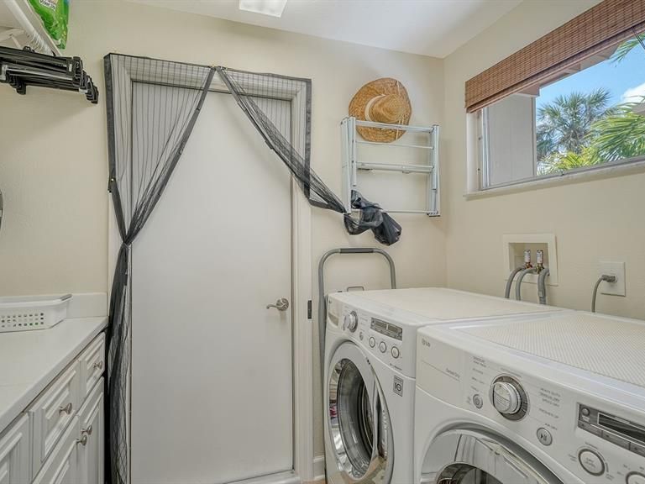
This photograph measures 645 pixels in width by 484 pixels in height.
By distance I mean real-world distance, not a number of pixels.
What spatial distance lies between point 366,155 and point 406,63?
67cm

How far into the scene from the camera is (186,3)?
5.18 feet

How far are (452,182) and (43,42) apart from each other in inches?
85.2

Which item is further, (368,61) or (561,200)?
(368,61)

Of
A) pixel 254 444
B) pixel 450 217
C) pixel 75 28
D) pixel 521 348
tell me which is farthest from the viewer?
pixel 450 217

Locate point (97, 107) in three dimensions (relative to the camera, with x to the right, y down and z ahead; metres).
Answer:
(-1.08, -0.64, 1.49)

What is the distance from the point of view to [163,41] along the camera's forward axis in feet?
5.24

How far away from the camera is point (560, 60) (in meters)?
1.53

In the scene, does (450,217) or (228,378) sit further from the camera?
(450,217)

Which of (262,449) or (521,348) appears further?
(262,449)

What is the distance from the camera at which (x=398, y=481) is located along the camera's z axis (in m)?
1.08

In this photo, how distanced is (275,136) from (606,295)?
63.1 inches

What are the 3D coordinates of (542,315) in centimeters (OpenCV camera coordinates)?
(80, 27, 128)

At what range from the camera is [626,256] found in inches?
52.4

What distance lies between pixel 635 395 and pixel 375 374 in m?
0.72

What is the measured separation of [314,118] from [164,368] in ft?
5.17

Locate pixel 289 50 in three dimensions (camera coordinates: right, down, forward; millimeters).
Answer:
(-194, -1070, 1839)

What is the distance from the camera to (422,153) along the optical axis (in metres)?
2.15

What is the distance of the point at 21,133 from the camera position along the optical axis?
1368 mm

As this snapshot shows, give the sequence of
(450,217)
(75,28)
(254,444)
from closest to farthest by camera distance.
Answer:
(75,28) < (254,444) < (450,217)

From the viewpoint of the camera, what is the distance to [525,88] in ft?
5.73

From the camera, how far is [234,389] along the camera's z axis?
5.78ft

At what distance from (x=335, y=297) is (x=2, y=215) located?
1.50 metres
